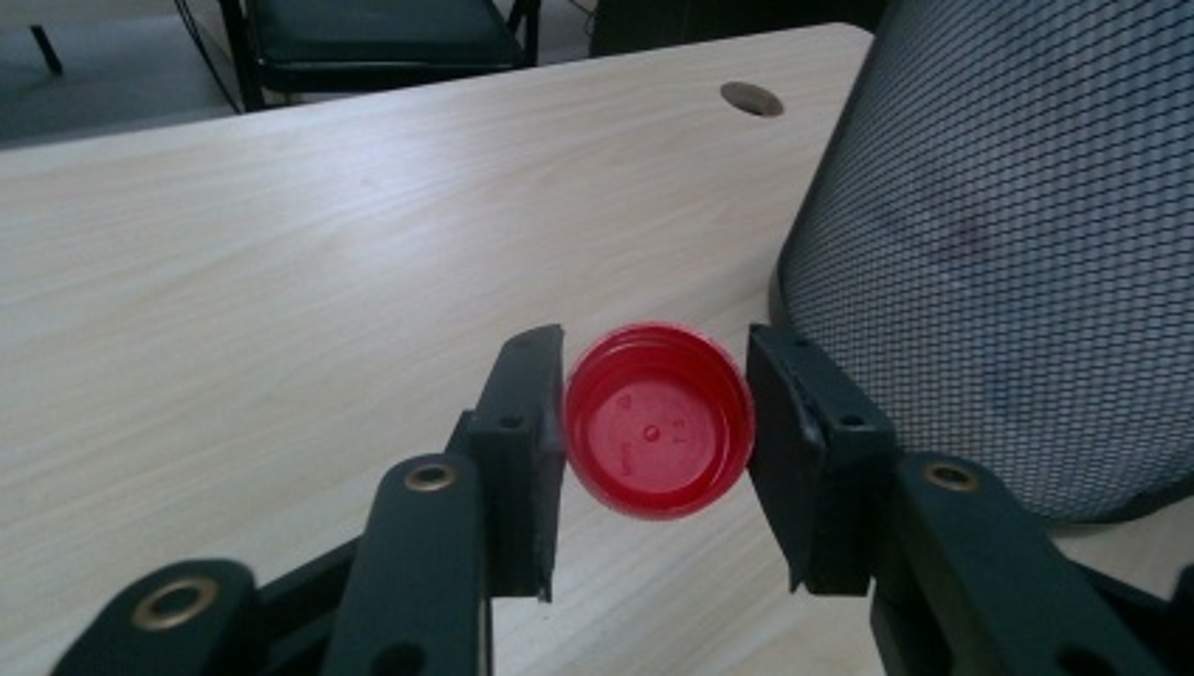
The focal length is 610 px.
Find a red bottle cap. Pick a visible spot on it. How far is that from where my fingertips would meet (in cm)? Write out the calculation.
Where the fingertips would meet: pixel (652, 373), depth ≈ 11.2 cm
Red bottle cap: pixel (654, 421), depth ≈ 9.2 cm
Forward = object depth - fingertip depth = 9.2 - 11.2 = -2.0 cm
Right of the fingertips ≈ -0.2 cm
Down from the fingertips ≈ 0.6 cm
Total distance = √(forward² + right² + down²) = √((-2.0)² + (-0.2)² + 0.6²) = 2.1 cm
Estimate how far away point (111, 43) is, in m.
1.462
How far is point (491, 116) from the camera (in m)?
0.363
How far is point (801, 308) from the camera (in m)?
0.259
